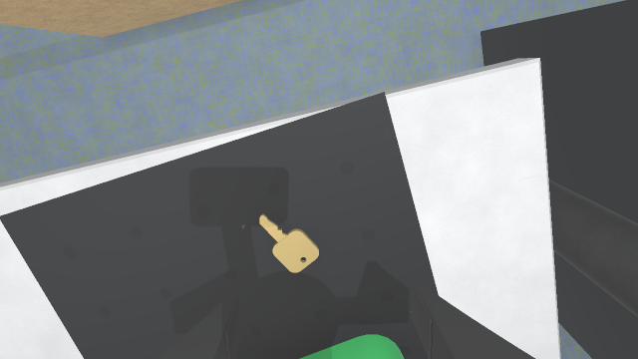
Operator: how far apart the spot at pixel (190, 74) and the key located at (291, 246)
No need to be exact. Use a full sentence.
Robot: Between the spot at pixel (190, 74) and the key located at (291, 246), the distance is 99 cm.
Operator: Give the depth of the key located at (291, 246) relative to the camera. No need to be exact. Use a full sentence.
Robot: From where the picture was taken, the key located at (291, 246) is about 24 cm away.
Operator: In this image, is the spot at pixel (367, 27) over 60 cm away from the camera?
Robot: yep
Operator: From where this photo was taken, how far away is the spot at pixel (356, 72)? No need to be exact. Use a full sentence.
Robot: Judging by eye, the spot at pixel (356, 72) is 110 cm from the camera.
